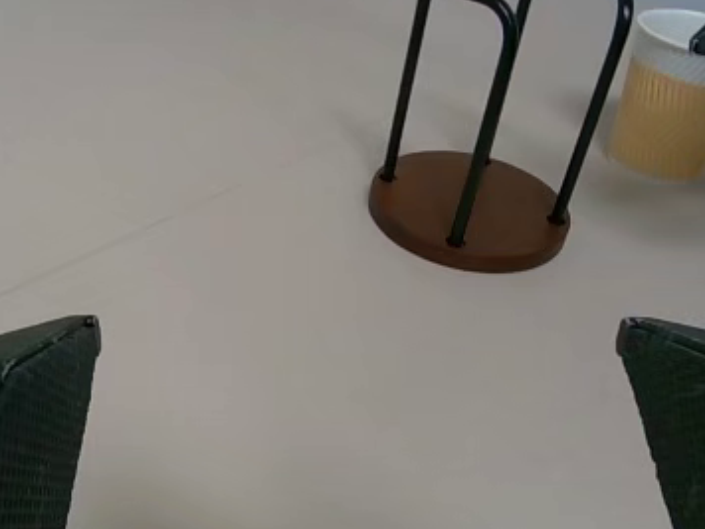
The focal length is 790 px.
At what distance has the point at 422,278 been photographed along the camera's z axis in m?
0.36

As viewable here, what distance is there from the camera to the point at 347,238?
371 millimetres

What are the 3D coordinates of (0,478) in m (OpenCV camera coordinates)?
(-0.032, 0.020, 0.068)

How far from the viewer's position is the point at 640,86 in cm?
44.5

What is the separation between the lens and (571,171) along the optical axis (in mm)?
383

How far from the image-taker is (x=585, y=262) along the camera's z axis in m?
0.38

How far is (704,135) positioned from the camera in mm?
441

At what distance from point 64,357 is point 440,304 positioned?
0.28m

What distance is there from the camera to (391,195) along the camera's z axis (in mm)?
393

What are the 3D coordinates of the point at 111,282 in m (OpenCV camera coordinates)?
(-0.106, 0.008, 0.334)

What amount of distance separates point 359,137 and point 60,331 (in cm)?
37.2

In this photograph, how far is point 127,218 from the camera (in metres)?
0.36

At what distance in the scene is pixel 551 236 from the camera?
37.6 cm

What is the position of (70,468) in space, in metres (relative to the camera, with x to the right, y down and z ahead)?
(-0.033, 0.024, 0.088)
